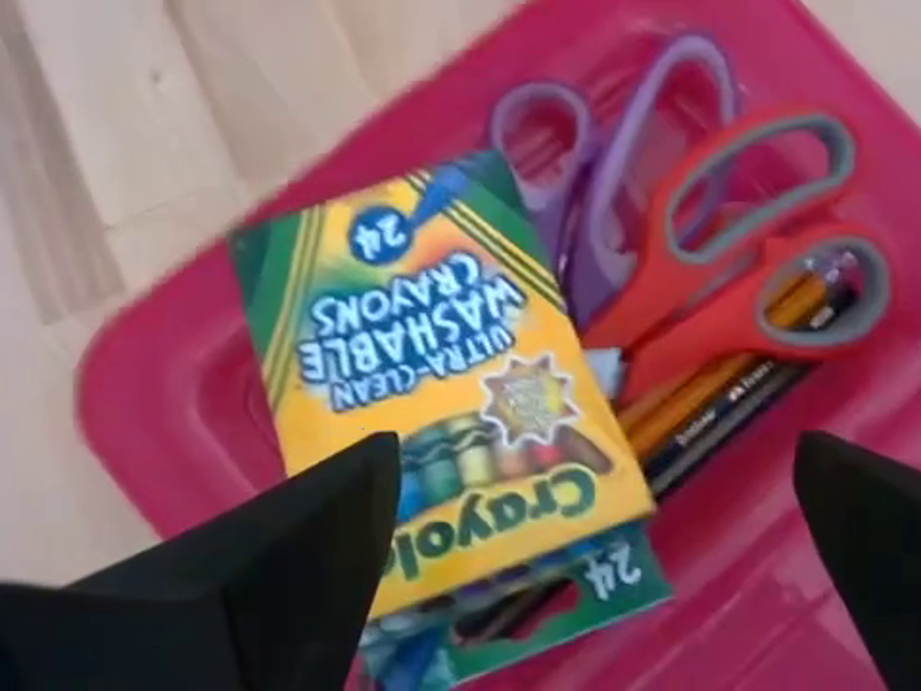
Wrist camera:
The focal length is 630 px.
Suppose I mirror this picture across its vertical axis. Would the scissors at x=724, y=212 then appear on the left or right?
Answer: Left
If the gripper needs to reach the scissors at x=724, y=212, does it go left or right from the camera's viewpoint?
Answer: Right
